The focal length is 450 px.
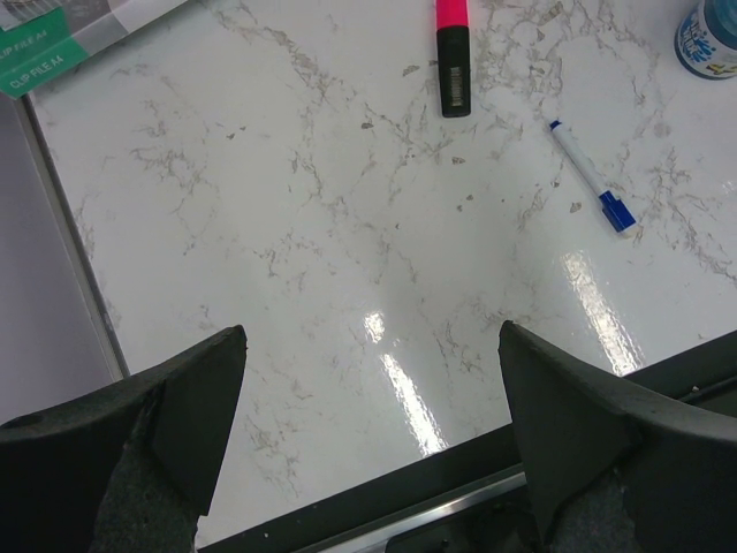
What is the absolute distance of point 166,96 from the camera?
423 millimetres

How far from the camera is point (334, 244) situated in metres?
0.395

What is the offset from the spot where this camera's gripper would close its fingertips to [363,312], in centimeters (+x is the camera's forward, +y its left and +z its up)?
(23.9, 0.8, -1.1)

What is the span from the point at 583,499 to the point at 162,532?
0.086 meters

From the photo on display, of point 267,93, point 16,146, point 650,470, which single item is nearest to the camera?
point 650,470

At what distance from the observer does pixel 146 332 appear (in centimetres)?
41.2

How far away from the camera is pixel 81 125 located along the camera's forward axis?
17.05 inches

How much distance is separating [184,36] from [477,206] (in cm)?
31.9

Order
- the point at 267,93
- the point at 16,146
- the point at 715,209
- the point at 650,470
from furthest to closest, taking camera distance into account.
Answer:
1. the point at 16,146
2. the point at 267,93
3. the point at 715,209
4. the point at 650,470

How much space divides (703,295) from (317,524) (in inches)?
14.59

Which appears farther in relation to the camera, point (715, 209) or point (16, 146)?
point (16, 146)

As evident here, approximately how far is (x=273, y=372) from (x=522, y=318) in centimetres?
21.7

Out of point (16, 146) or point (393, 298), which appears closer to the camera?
point (393, 298)

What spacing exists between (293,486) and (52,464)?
0.362m

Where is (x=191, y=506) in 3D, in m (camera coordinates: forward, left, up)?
(0.106, 0.044, -0.054)

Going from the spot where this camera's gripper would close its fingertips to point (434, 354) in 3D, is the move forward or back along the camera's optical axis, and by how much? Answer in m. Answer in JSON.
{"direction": "forward", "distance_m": 0.229}

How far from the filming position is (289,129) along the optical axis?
0.406 meters

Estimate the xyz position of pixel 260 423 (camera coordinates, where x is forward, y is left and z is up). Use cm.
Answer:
(39.4, 10.0, -12.7)

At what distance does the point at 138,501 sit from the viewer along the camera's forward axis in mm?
83

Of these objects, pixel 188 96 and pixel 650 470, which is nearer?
pixel 650 470

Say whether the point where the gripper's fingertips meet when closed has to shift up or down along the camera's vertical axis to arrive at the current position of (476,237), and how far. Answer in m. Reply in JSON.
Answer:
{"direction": "up", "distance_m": 0.052}

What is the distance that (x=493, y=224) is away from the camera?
378 millimetres

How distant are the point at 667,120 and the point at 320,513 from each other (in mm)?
438

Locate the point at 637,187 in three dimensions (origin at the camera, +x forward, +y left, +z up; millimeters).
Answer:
(365, -214, 74)

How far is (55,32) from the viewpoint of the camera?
0.395 meters

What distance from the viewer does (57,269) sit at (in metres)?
0.431

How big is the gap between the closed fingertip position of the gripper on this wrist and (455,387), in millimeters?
247
